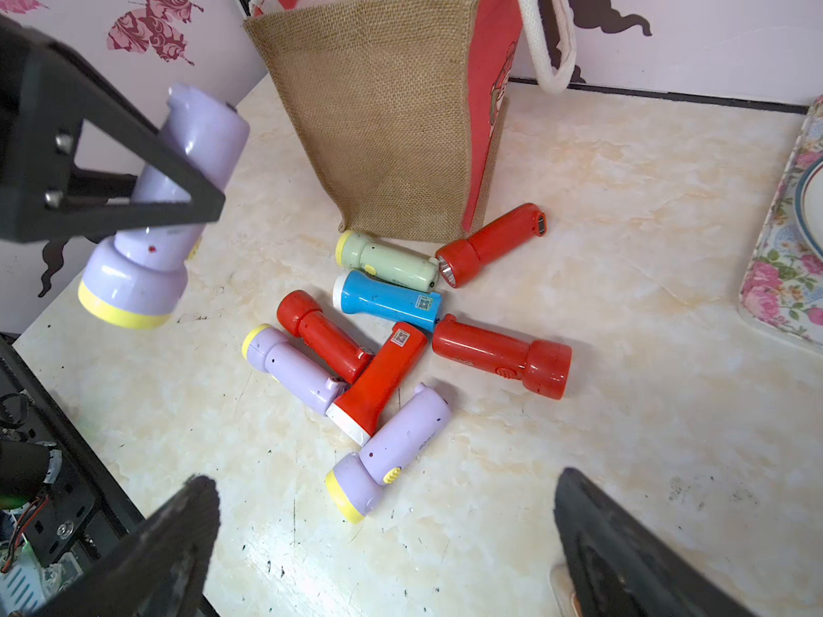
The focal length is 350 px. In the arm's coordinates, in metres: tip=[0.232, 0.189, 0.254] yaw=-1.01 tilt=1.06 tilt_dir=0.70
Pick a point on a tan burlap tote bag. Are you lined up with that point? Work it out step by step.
Tan burlap tote bag: at (386, 133)
Going straight down, the gripper lands at: (457, 526)
Offset right in the image ≈ -0.024 m
Offset up in the image ≈ 0.291 m
Image right, in the arm's axes = (cos(yaw), sin(yaw)) = (cos(-1.01), sin(-1.01)) = (0.532, -0.847)
Image up, in the arm's axes = (-sin(yaw), cos(yaw)) = (0.847, 0.532)
Move = offset right · image right + offset up · image up = -0.024 · (0.532, -0.847) + 0.291 · (0.847, 0.532) = (0.234, 0.175) m
New position = tip + move = (0.232, 0.189) + (0.234, 0.175) = (0.466, 0.364) m
Distance to move = √(0.234² + 0.175²) = 0.292 m
Lined up (within 0.02 m)? 0.292 ≥ 0.02, so no
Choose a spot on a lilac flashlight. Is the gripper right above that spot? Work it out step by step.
Lilac flashlight: at (138, 270)
Going straight down, the gripper lands at: (457, 526)
Offset right in the image ≈ -0.136 m
Offset up in the image ≈ 0.100 m
Image right, in the arm's axes = (cos(yaw), sin(yaw)) = (cos(-1.01), sin(-1.01)) = (0.532, -0.847)
Image up, in the arm's axes = (-sin(yaw), cos(yaw)) = (0.847, 0.532)
Move = offset right · image right + offset up · image up = -0.136 · (0.532, -0.847) + 0.100 · (0.847, 0.532) = (0.012, 0.168) m
New position = tip + move = (0.232, 0.189) + (0.012, 0.168) = (0.244, 0.357) m
Distance to move = √(0.012² + 0.168²) = 0.168 m
Lined up (within 0.02 m)? 0.168 ≥ 0.02, so no
